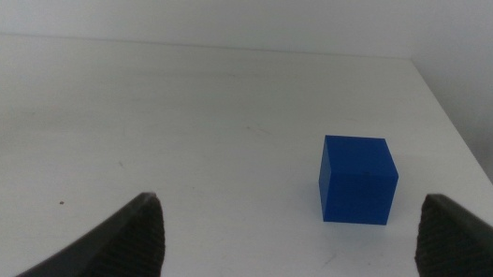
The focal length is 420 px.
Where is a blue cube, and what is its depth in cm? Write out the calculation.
Pixel: (356, 179)
Edges: (356, 222), (361, 137)
Span in the image = sqrt((361 - 356)^2 + (222 - 137)^2) = 85 px
Real span: about 6.9 cm
Depth = focal length * real span / span in the image = 420 * 6.9 / 85 = 34.1 cm
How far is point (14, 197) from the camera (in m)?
0.340
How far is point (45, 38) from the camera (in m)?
0.620
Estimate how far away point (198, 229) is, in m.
0.327
